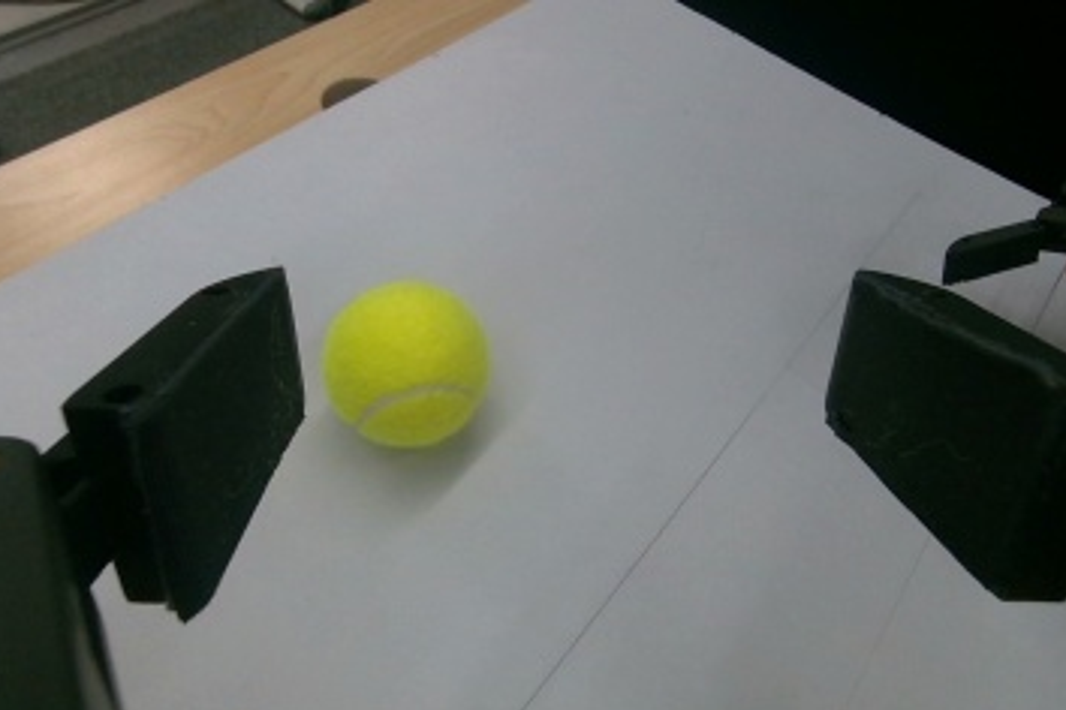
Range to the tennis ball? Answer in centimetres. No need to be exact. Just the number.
24

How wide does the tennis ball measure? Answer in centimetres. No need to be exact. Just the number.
6

